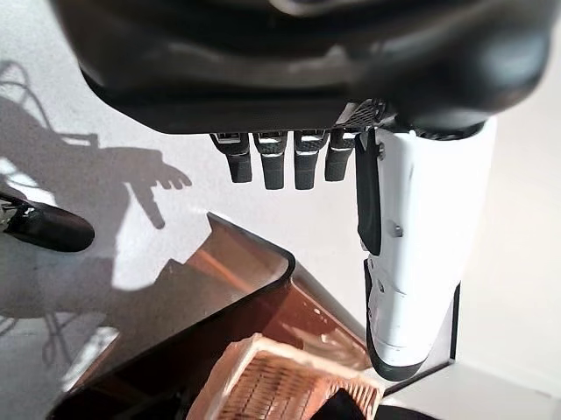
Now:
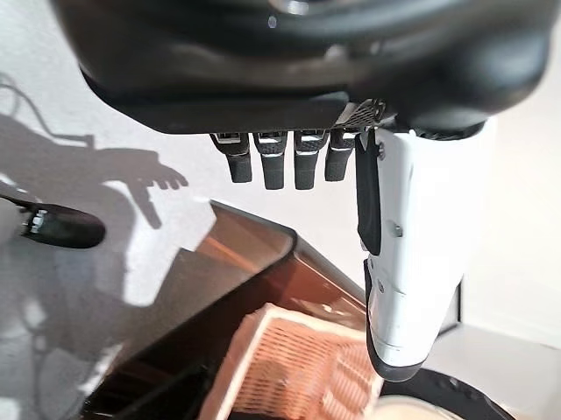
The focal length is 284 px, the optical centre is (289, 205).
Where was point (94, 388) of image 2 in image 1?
[59, 403]
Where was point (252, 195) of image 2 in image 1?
[251, 210]
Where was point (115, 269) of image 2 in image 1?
[99, 276]
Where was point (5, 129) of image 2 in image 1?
[6, 121]
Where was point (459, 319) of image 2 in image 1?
[452, 356]
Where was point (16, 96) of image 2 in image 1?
[22, 90]
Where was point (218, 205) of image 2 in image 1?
[215, 218]
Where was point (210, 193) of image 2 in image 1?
[208, 205]
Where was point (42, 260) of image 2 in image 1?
[23, 259]
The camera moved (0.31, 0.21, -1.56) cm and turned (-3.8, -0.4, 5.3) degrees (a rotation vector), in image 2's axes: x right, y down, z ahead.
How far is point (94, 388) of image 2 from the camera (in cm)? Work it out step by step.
Match in image 1: (59, 403)
Lens distortion: small
Corrected for the turn = (59, 403) rotated by (3.8, 0.4, -5.3) degrees = (90, 394)
Parallax in y = 394 - 388 = 6 px, too small to triangulate
Depth by eye ~ 49.6 cm
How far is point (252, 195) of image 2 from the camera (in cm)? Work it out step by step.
Match in image 1: (251, 210)
Lens distortion: small
Corrected for the turn = (251, 210) rotated by (3.8, 0.4, -5.3) degrees = (253, 195)
Parallax in x = 253 - 252 = 1 px, too small to triangulate
Depth by eye ~ 70.3 cm
